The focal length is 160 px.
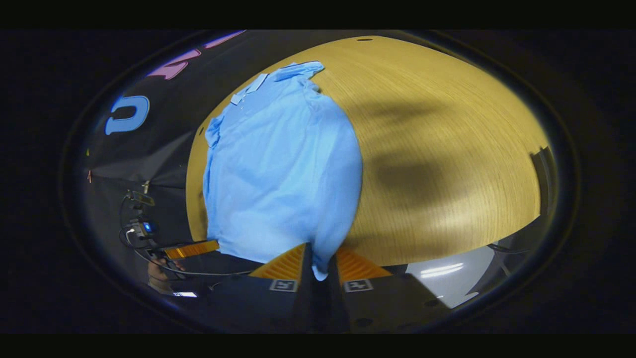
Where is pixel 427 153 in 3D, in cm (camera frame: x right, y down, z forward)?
(10.7, -3.2, 12.8)

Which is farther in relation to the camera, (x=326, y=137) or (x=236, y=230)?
(x=236, y=230)

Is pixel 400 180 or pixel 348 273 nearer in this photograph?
pixel 348 273

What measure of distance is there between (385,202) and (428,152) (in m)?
0.072

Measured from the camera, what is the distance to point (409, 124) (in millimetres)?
143

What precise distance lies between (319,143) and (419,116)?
0.124 metres

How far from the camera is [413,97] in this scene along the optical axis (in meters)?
0.142

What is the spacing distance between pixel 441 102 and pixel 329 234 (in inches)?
8.39

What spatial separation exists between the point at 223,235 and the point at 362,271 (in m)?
0.272

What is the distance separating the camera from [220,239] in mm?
247

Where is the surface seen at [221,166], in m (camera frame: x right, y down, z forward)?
(-0.224, -0.043, 0.316)

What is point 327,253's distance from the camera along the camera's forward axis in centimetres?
13.5

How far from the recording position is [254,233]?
208 millimetres

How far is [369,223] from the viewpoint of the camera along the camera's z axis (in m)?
0.147

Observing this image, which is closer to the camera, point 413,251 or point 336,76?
point 413,251

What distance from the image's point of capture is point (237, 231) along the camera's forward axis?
9.12 inches

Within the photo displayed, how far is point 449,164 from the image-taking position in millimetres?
114
